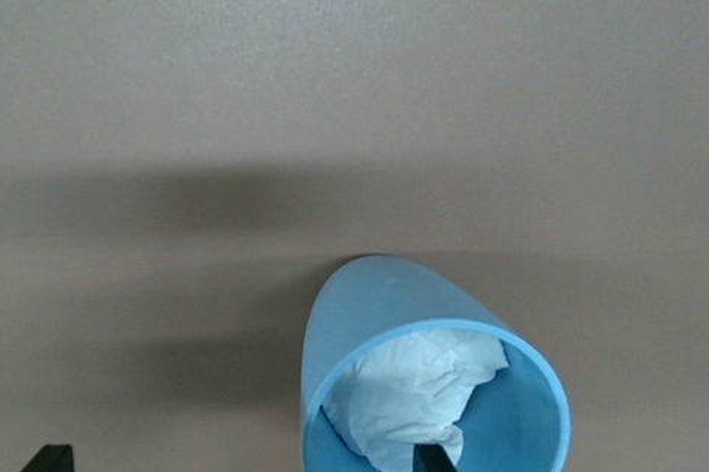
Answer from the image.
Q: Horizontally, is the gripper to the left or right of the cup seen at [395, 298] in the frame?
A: Left.
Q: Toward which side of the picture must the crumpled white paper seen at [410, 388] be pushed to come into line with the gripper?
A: Left.
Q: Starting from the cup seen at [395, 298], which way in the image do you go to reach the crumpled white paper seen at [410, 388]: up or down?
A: Down.
